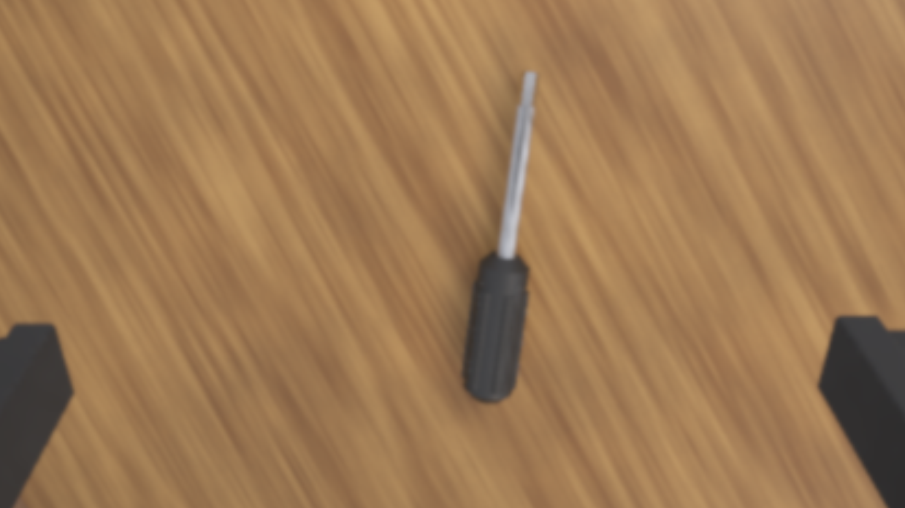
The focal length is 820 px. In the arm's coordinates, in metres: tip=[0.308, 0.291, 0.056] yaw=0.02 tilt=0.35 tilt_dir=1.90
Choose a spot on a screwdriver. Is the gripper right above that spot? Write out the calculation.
Screwdriver: at (502, 276)
Going straight down, the gripper lands at: (490, 171)
Offset right in the picture ~ 0.004 m
Offset up in the picture ~ -0.028 m
Picture right, in the arm's axes = (cos(yaw), sin(yaw)) = (cos(0.02), sin(0.02)) = (1.000, 0.020)
Picture up, in the arm's axes = (-sin(yaw), cos(yaw)) = (-0.020, 1.000)
Move = offset right * picture right + offset up * picture up = 0.004 * (1.000, 0.020) + (-0.028) * (-0.020, 1.000) = (0.005, -0.028) m
New position = tip + move = (0.308, 0.291) + (0.005, -0.028) = (0.313, 0.263) m
Length of the move = sqrt(0.005**2 + (-0.028)**2) = 0.028 m
Lined up (within 0.02 m)? 0.028 >= 0.02, so no
